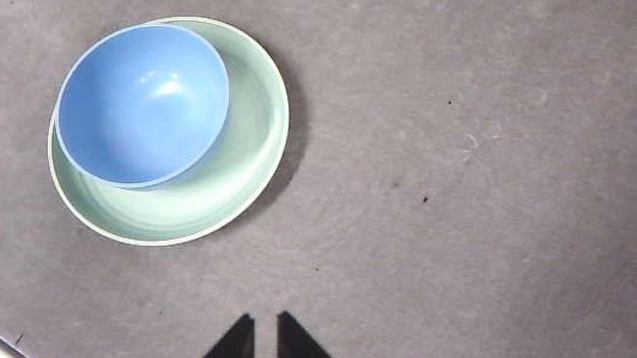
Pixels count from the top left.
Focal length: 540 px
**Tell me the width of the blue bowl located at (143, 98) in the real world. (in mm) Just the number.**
130

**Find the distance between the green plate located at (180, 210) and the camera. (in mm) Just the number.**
426

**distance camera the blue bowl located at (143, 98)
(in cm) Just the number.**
46.0

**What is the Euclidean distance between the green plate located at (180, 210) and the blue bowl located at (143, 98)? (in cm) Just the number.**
10.7

